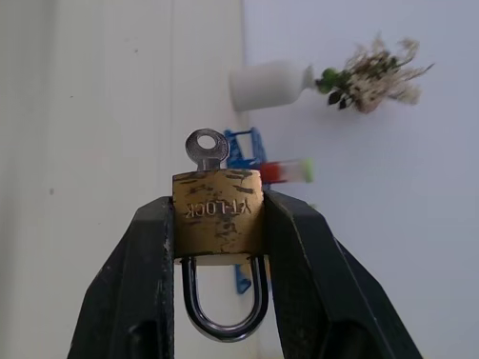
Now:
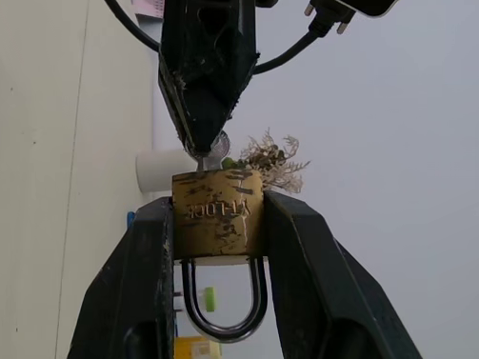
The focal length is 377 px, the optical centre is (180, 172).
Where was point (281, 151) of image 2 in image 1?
[394, 58]
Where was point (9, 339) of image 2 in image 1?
hidden
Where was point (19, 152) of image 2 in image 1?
[122, 63]
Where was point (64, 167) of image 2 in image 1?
[163, 81]
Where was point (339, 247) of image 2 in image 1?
on the gripper
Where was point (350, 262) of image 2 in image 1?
on the gripper
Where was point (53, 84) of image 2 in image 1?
out of view
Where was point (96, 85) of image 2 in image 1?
out of view
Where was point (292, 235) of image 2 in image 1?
on the gripper
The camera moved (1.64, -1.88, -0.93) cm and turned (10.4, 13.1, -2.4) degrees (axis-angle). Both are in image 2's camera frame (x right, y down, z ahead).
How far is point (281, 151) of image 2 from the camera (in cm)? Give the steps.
Same point in image 1: (394, 58)
Lens distortion: small
Without the rotation = (394, 58) rotated by (-10.4, -13.1, 2.4) degrees = (289, 143)
Disparity in x = 289 - 281 = 8 px, too small to triangulate
Depth ~ 65.8 cm
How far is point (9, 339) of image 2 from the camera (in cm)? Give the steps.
Same point in image 1: hidden, so can't triangulate
Depth ~ 24.1 cm
